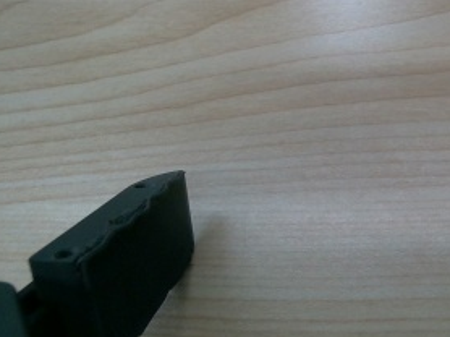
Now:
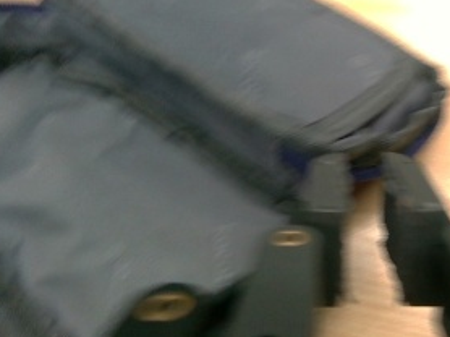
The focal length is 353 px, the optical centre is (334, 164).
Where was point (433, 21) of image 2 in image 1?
out of view
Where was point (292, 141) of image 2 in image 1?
out of view
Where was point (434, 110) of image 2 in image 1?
out of view
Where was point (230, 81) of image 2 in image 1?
out of view
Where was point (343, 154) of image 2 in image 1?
out of view
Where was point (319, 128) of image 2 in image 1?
out of view
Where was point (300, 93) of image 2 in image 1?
out of view
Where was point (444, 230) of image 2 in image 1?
on the gripper
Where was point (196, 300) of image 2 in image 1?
on the gripper
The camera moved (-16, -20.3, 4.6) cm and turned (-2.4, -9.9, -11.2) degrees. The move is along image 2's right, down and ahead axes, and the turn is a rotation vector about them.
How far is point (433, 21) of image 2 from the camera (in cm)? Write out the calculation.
Same point in image 1: out of view, so can't triangulate
Depth by eye ≈ 19.7 cm
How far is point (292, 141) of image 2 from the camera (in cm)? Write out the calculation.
Same point in image 1: out of view, so can't triangulate
Depth by eye ≈ 11.4 cm
